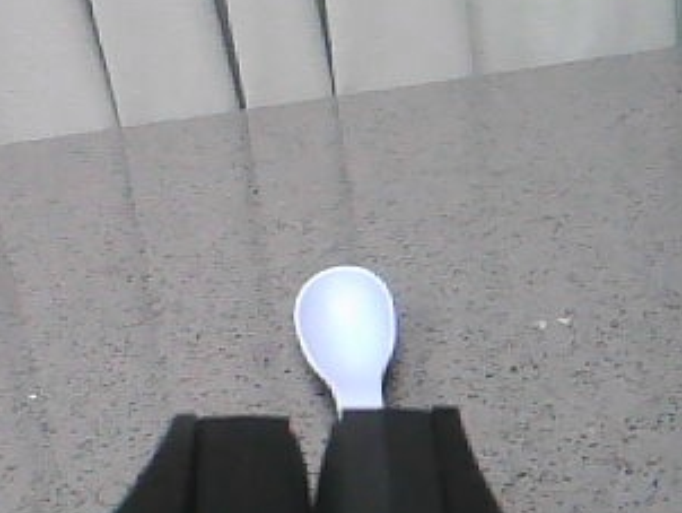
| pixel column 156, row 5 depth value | 27.3 in |
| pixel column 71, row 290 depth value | 19.5 in |
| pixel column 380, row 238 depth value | 19.8 in |
